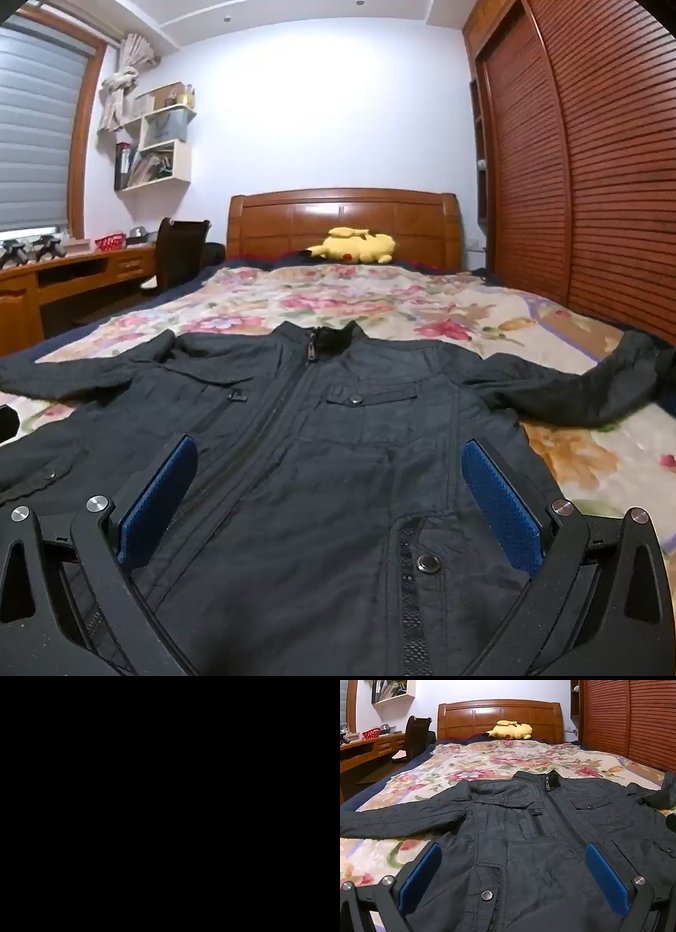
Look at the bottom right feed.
The straight-line distance between the yellow plush toy at (x=511, y=730) and the dark zip-front jacket at (x=529, y=832) is 147.6 cm.
Judging from the image, the yellow plush toy at (x=511, y=730) is about 38.9 cm long.
Between the dark chair at (x=415, y=736) and the wooden headboard at (x=500, y=717), the greater distance from the camera belongs to the wooden headboard.
